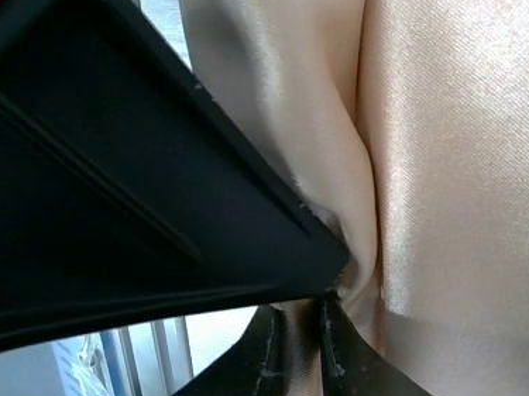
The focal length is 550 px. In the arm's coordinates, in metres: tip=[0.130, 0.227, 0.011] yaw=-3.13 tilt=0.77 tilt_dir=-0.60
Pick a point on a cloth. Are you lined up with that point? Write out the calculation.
Cloth: at (505, 88)
Going straight down, the gripper lands at: (324, 295)
Error right in the picture ≈ 0.044 m
Error up in the picture ≈ 0.063 m
Picture right, in the arm's axes = (cos(yaw), sin(yaw)) = (cos(-3.13), sin(-3.13)) = (-1.000, -0.012)
Picture up, in the arm's axes = (-sin(yaw), cos(yaw)) = (0.012, -1.000)
Move = error right · picture right + error up · picture up = 0.044 · (-1.000, -0.012) + 0.063 · (0.012, -1.000) = (-0.043, -0.064) m
Target = tip + move = (0.130, 0.227) + (-0.043, -0.064) = (0.087, 0.163) m
Length of the move = √((-0.043)² + (-0.064)²) = 0.077 m
Lined up (within 0.02 m)? 0.077 ≥ 0.02, so no
